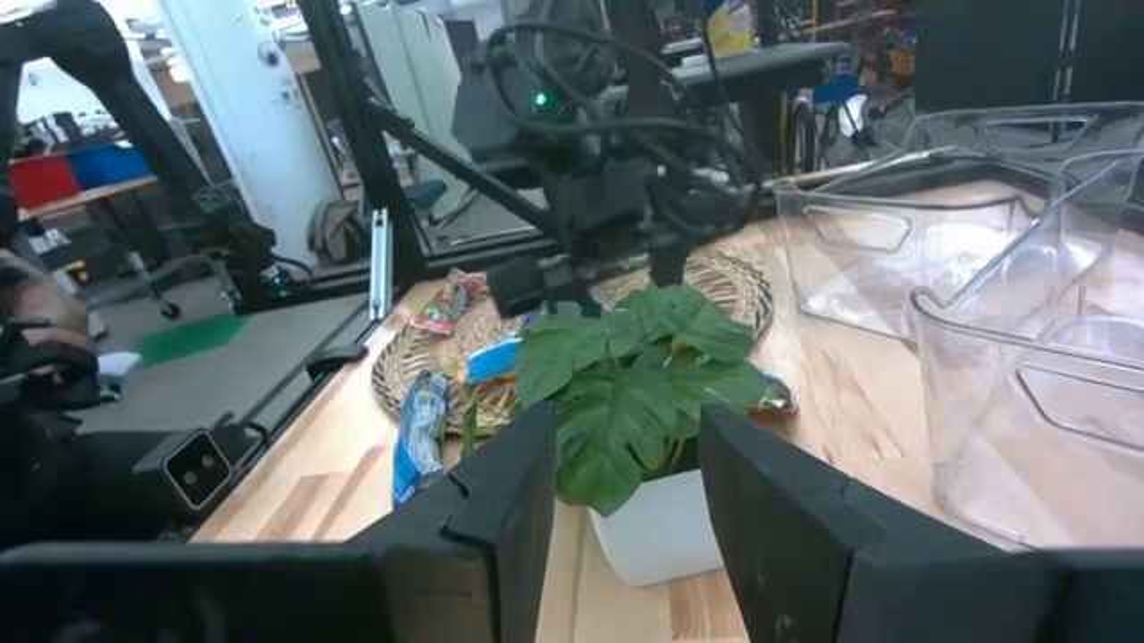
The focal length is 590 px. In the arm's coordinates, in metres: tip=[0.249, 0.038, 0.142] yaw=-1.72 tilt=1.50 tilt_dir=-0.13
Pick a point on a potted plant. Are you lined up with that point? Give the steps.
Potted plant: pixel (630, 367)
Going straight down, the gripper lands: below the picture
Offset right in the picture ≈ 0.001 m
Offset up in the picture ≈ 0.098 m
Picture right, in the arm's axes = (cos(yaw), sin(yaw)) = (cos(-1.72), sin(-1.72)) = (-0.149, -0.989)
Picture up, in the arm's axes = (-sin(yaw), cos(yaw)) = (0.989, -0.149)
Move = offset right × picture right + offset up × picture up = 0.001 × (-0.149, -0.989) + 0.098 × (0.989, -0.149) = (0.097, -0.016) m
Goal = tip + move = (0.249, 0.038) + (0.097, -0.016) = (0.346, 0.022) m
Distance to move = √(0.097² + (-0.016)²) = 0.098 m
Lined up (within 0.02 m)? 0.098 ≥ 0.02, so no
